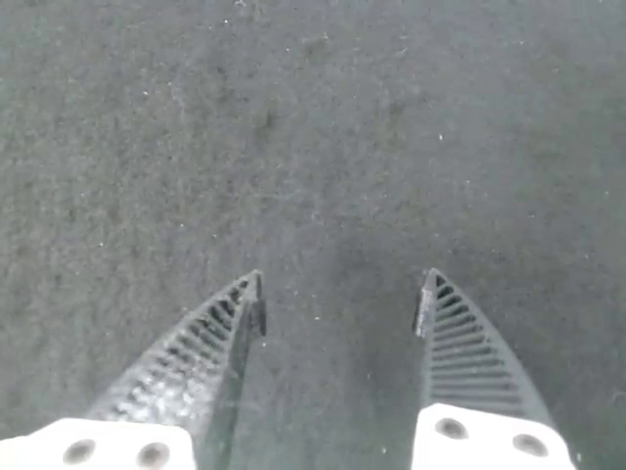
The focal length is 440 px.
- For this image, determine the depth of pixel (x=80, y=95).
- ~19.6 cm.
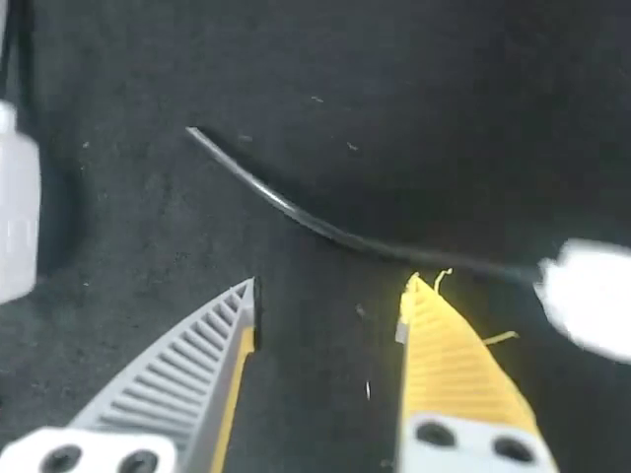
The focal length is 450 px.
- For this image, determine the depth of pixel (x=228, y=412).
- ~9.4 cm.
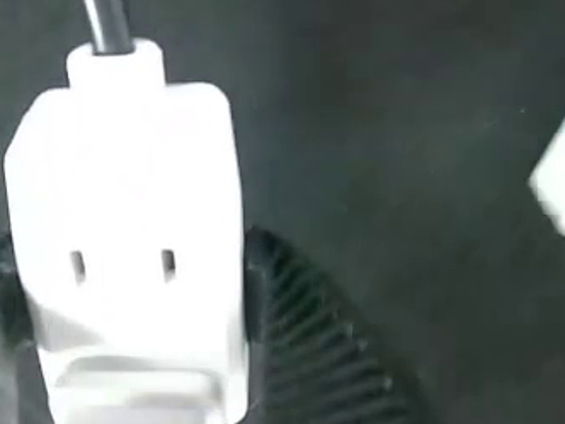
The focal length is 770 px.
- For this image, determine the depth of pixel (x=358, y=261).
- ~19.2 cm.
